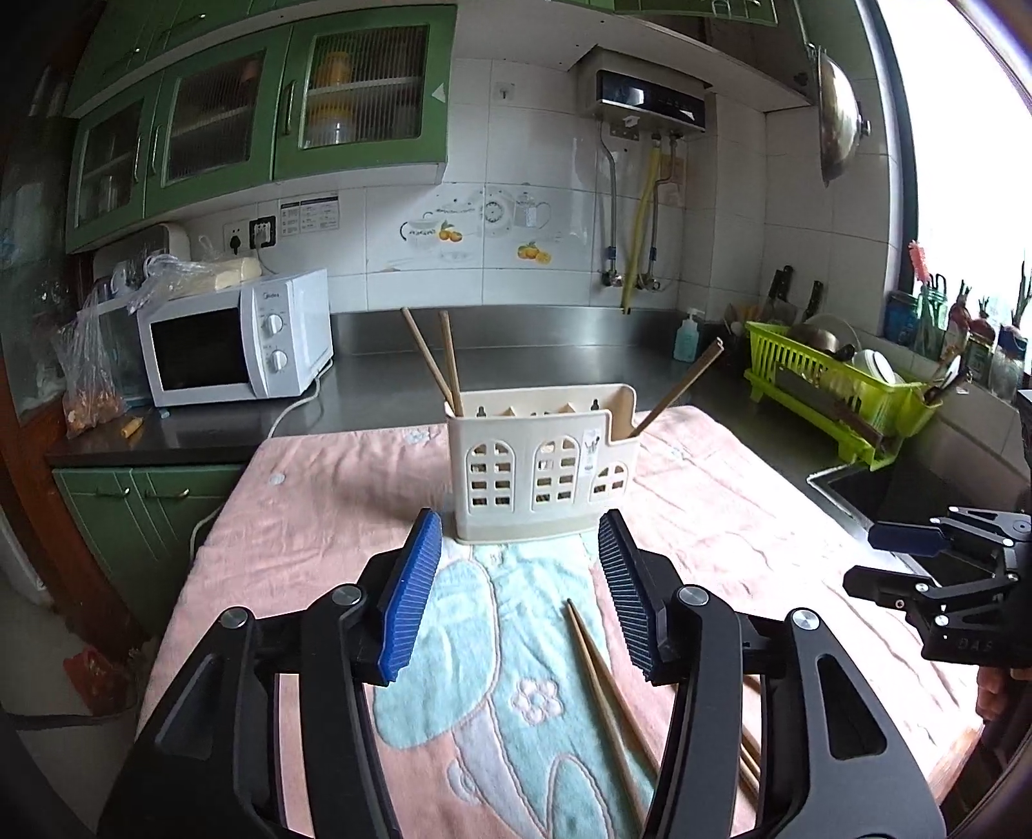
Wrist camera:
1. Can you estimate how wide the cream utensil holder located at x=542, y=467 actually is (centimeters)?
18.8 cm
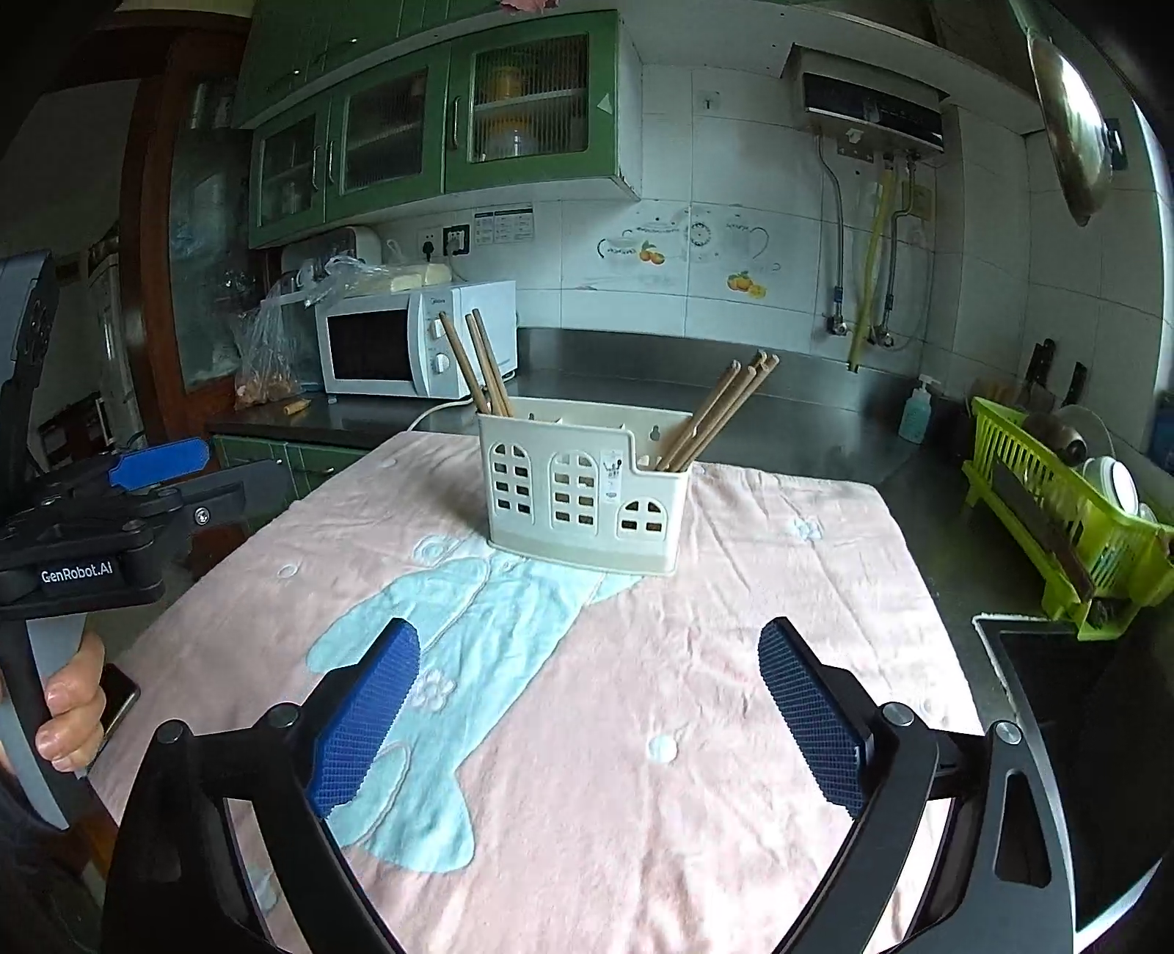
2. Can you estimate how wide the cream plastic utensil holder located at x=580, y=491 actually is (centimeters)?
18.9 cm
